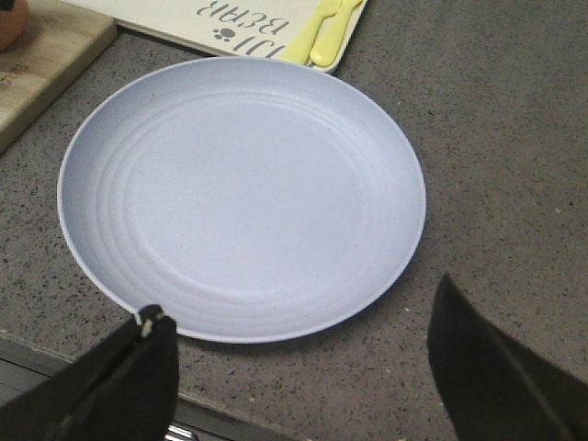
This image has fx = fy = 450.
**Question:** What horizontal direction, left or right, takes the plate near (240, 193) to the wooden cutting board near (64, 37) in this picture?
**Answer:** left

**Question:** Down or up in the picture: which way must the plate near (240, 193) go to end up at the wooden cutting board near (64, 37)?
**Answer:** up

